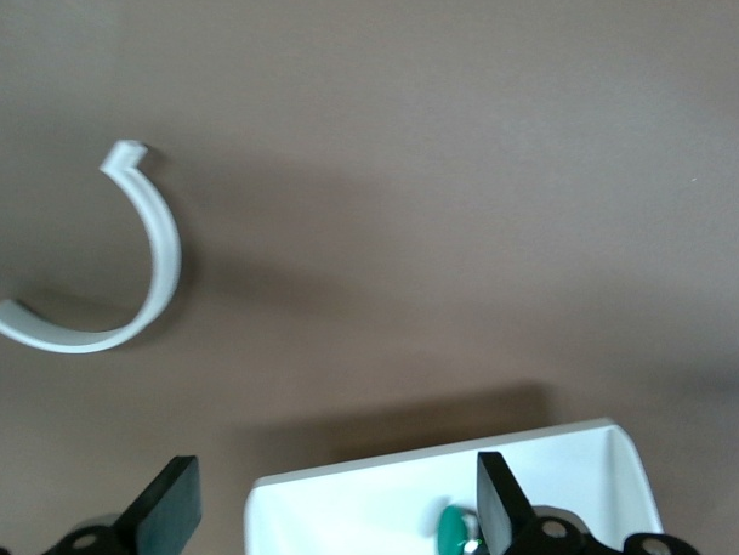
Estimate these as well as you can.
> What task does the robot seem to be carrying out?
It seems to be sorting or picking up small objects around a white container.
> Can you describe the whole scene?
A white curved strip lies on a plain brownish-grey surface at the left. Near the bottom is a white container with a small green object inside, and two black gripper fingers reach in from the lower edge. Soft shadows fall across the surface.
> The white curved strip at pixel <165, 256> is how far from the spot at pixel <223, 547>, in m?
Going straight from the spot at pixel <223, 547> to the white curved strip at pixel <165, 256> covers 0.280 meters.
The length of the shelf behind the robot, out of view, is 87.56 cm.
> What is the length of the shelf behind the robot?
87.56 cm
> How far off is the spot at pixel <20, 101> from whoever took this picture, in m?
The camera sees the spot at pixel <20, 101> at a depth of 0.331 meters.
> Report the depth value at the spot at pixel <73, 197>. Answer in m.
From where the picture was taken, the spot at pixel <73, 197> is about 0.348 meters away.
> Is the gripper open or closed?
It is open.
